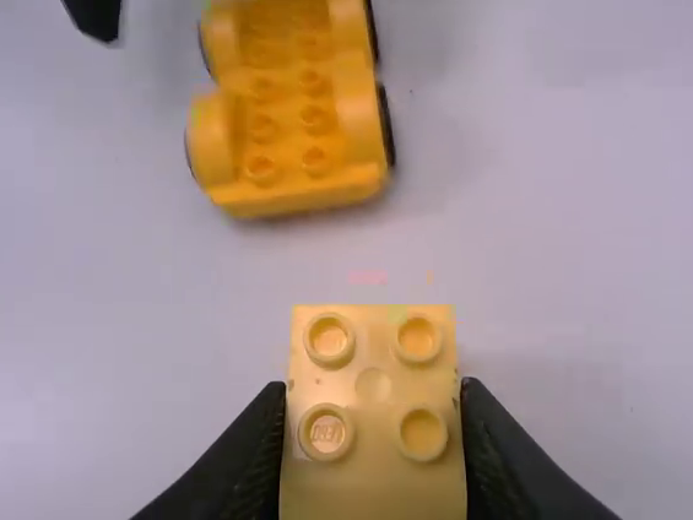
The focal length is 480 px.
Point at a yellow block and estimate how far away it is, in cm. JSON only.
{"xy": [372, 447], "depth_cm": 8.3}
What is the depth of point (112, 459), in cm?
12.5
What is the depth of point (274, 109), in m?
0.146
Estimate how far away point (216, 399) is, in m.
0.129
